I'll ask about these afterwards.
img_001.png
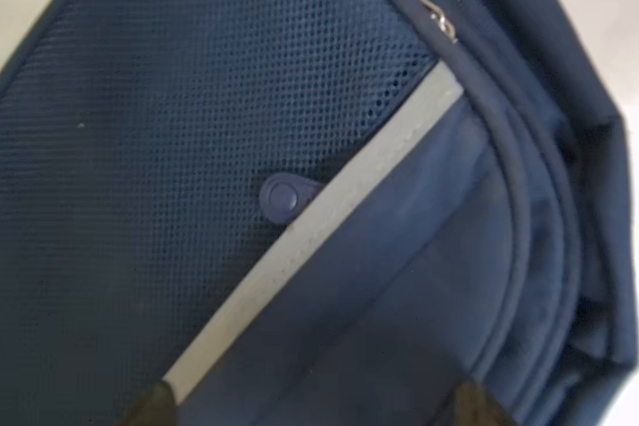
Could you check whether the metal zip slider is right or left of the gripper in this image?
right
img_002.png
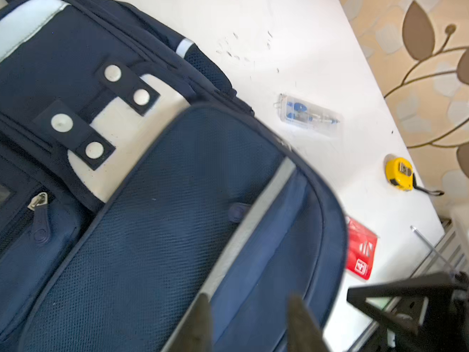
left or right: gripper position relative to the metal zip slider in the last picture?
right
